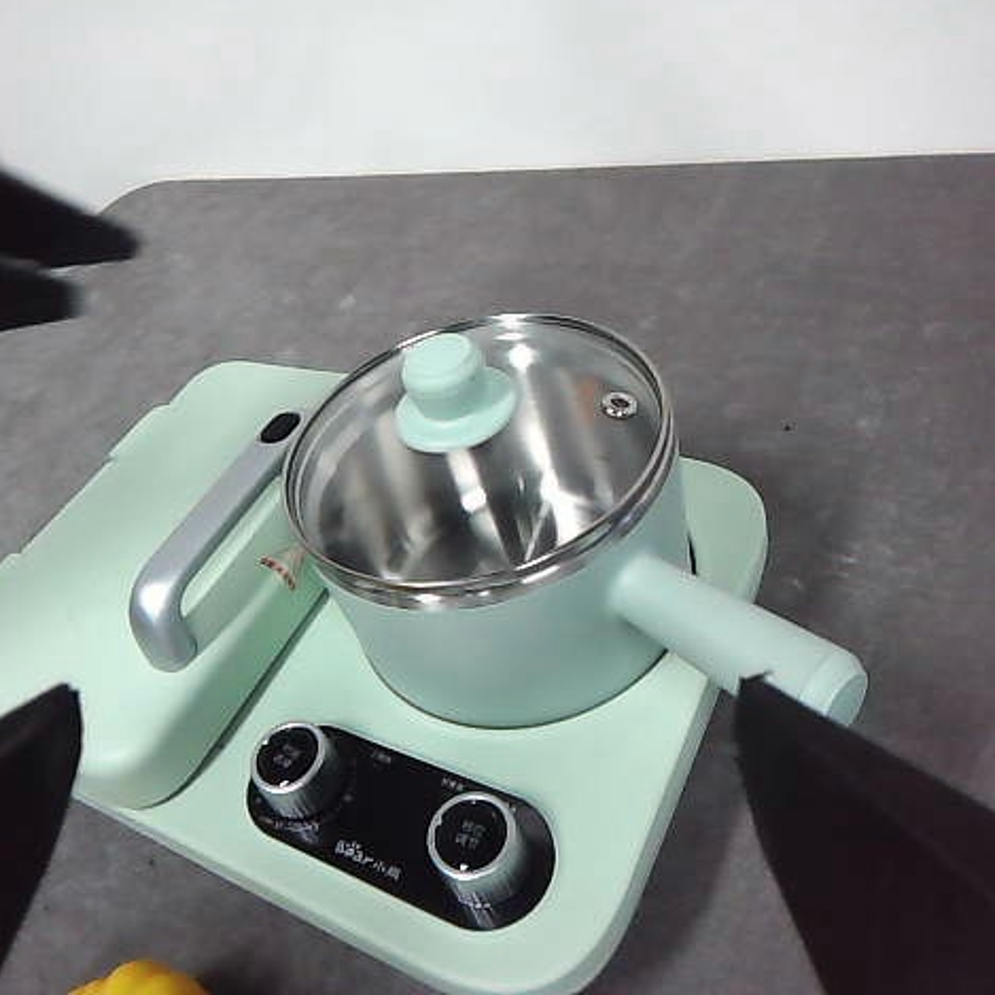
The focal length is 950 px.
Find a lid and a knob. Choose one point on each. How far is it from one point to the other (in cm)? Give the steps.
Lid: pixel (463, 469), depth ≈ 35.1 cm
Knob: pixel (298, 771), depth ≈ 37.7 cm
Difference across the image ≈ 13.4 cm
Depth difference = 37.7 - 35.1 = 2.6 cm
Straight-line distance = √(difference across the image² + depth difference²) = √(13.4² + 2.6²) = 13.6 cm
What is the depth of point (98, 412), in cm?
76.4
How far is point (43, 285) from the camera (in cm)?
27.6
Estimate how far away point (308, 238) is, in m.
0.87
